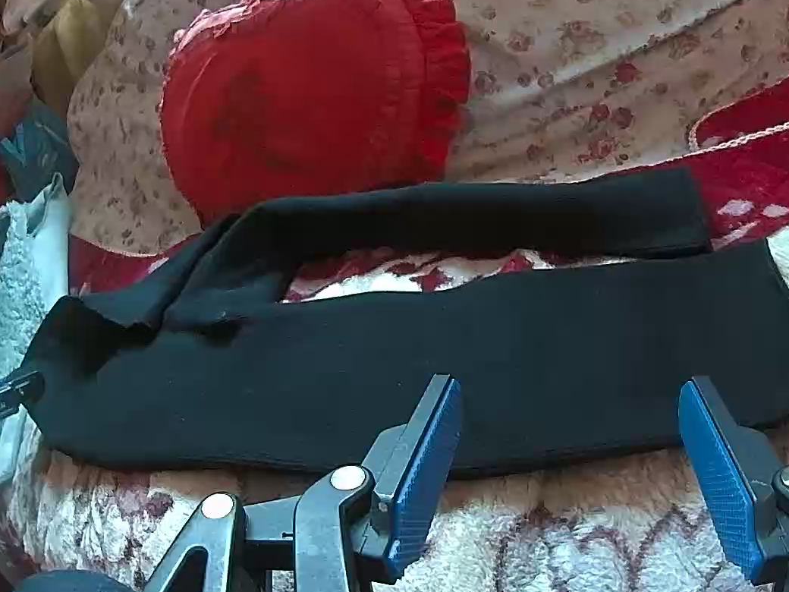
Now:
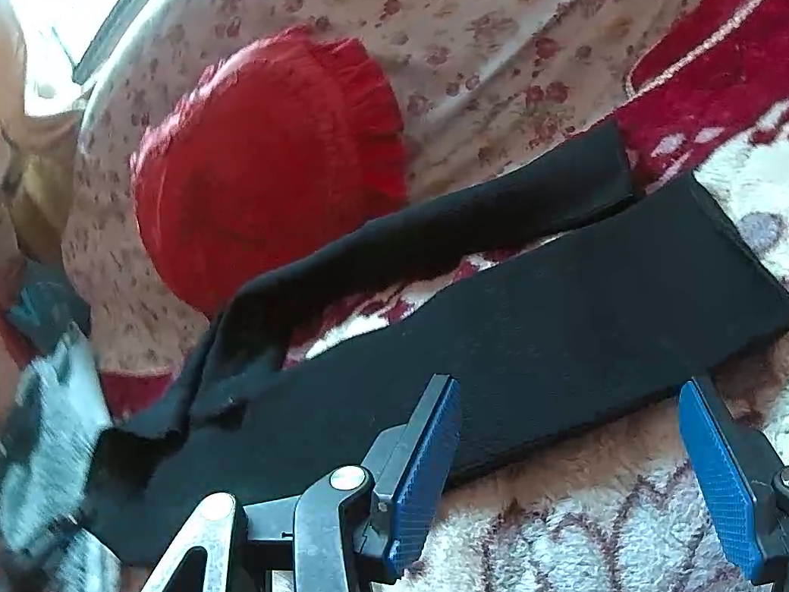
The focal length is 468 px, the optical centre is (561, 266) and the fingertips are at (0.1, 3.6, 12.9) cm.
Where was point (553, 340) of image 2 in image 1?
[613, 359]
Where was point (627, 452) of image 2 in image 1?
[666, 480]
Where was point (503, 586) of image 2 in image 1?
[512, 585]
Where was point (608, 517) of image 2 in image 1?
[637, 537]
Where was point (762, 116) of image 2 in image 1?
out of view
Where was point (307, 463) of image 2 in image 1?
[303, 404]
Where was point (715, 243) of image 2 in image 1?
[783, 313]
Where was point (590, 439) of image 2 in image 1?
[634, 461]
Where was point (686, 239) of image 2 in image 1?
[756, 302]
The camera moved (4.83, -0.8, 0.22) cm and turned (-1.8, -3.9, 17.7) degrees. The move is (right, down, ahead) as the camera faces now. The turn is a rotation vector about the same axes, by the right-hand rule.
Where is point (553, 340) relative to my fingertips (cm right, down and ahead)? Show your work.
Same point in image 1: (613, 359)
Lens distortion: small
With the camera's turn undone = (613, 359) rotated by (1.8, 3.9, -17.7) degrees = (669, 320)
Disparity in x = 669 - 553 = 116 px
Pixels from centre = 669 - 561 = 108 px
Depth = (focal length × move right - pixels from centre × move ahead) / disparity = (468 × 4.83 - 108 × 0.22) / 116 = (2260.44 - 23.76) / 116 = 2236.68 / 116 = 19.3 cm
Right of the camera = (x - centre x) × depth / focal length = (553 - 561) × 19.3 / 468 = -0.3 cm
Down from the camera = (y - centre y) × depth / focal length = (340 - 266) × 19.3 / 468 = 3.1 cm
Offset = (right, down, depth) - fingertips = (-0.3, 3.1, 19.3) - (0.1, 3.6, 12.9) = (-0.4, -0.5, 6.4) cm
Between the fingers? no
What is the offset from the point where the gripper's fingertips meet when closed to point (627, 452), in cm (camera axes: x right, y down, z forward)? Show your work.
Same point in image 1: (666, 480)
Lens distortion: too large to triangulate
Depth by eye ≈ 15.6 cm
Right of the camera ≈ 2.3 cm
Down from the camera ≈ 6.6 cm
Offset = (right, down, depth) - fingertips = (2.3, 6.6, 15.6) - (0.1, 3.6, 12.9) = (2.2, 3.0, 2.7) cm
Between the fingers? no
